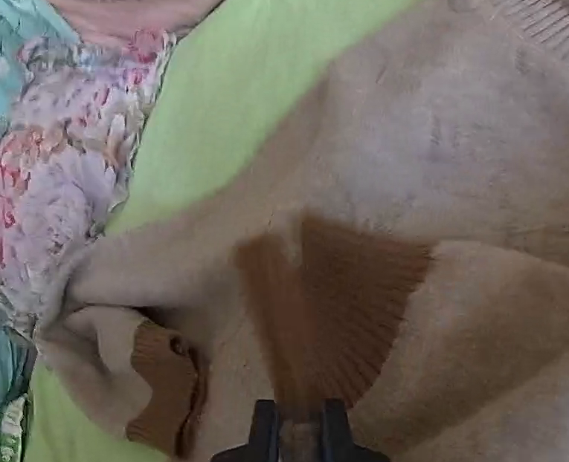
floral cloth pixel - [52, 192]
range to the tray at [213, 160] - Not in the image
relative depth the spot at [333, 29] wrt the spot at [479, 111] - 12 cm
